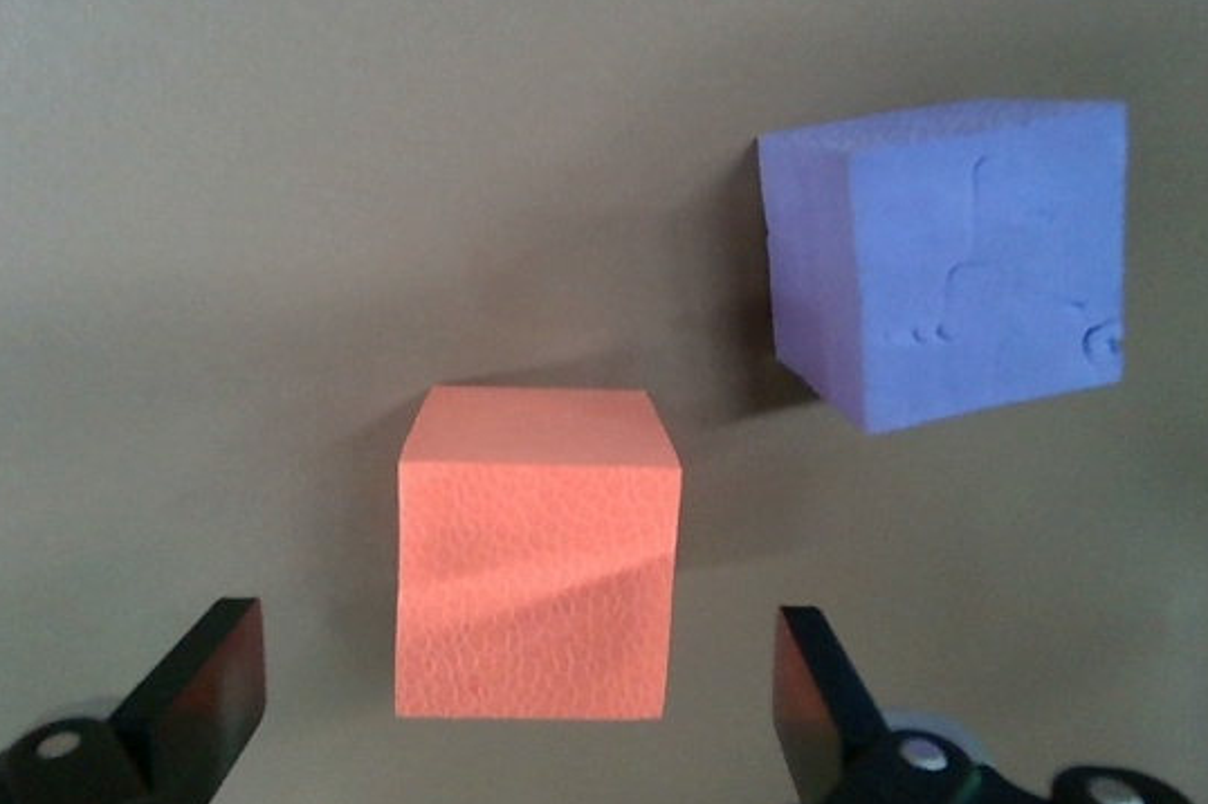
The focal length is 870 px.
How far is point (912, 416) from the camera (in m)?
0.185
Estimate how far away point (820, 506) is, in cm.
26.0
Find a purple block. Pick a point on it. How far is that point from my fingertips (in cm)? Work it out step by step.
Where the fingertips would meet: pixel (520, 648), depth ≈ 16.4 cm
Purple block: pixel (944, 241), depth ≈ 17.5 cm
Ahead = object depth - fingertip depth = 17.5 - 16.4 = 1.1 cm
Right of the fingertips ≈ 8.5 cm
Down from the fingertips ≈ -7.8 cm
Total distance = √(ahead² + right² + down²) = √(1.1² + 8.5² + (-7.8)²) = 11.6 cm
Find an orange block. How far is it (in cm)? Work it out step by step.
Pixel: (540, 495)
Edge pixels: (400, 550), (674, 556)
Span in pixels = √((674 - 400)² + (556 - 550)²) = 274 px
True span ≈ 5.6 cm
Depth = focal length · true span / span in pixels = 870 · 5.6 / 274 = 17.8 cm
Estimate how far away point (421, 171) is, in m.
0.215
